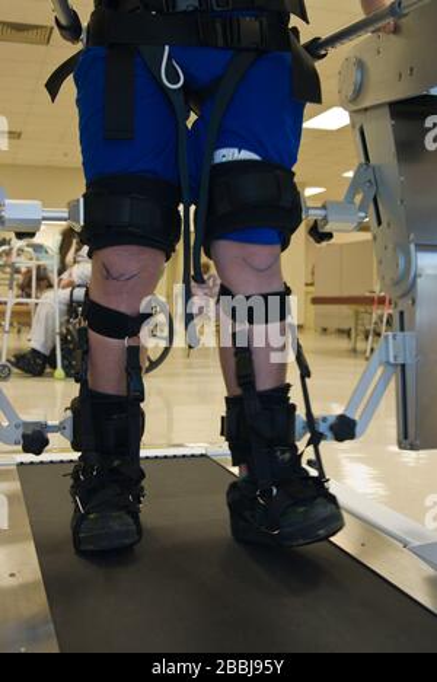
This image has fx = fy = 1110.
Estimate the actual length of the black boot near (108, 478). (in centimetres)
27.8
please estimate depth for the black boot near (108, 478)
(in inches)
78.4
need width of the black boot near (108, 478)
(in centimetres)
12.6
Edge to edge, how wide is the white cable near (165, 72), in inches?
1.5
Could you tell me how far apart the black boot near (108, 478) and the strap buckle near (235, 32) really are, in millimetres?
821
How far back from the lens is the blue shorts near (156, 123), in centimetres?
195.7
